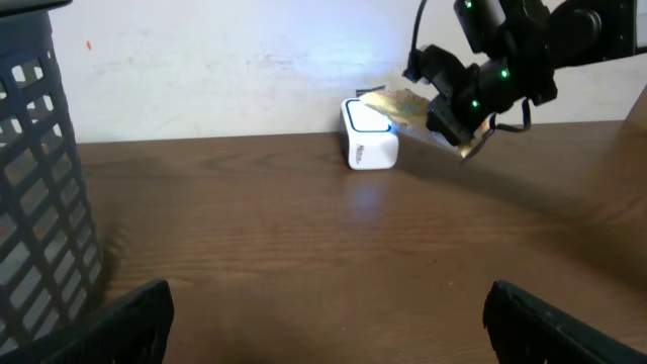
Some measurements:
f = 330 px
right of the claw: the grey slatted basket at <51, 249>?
No.
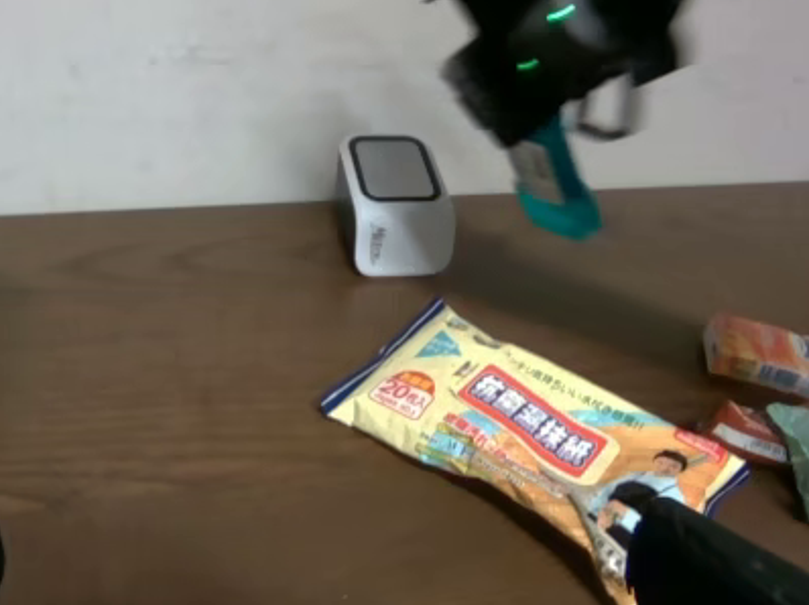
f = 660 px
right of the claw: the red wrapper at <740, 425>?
Yes.
